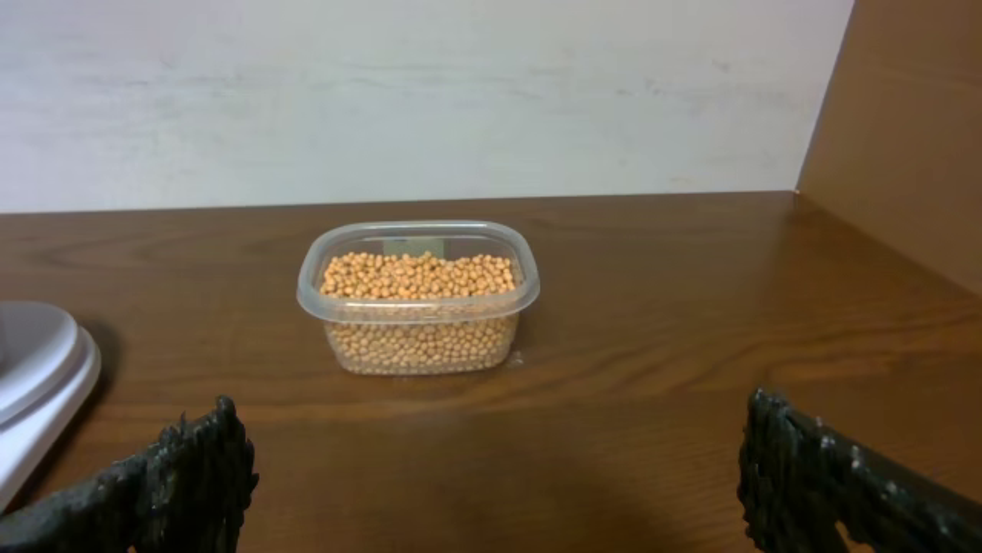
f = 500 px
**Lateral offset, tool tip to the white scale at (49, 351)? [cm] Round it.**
left 27

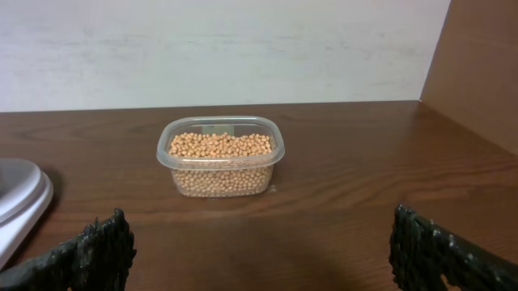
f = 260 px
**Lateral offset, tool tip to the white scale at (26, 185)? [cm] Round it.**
left 27

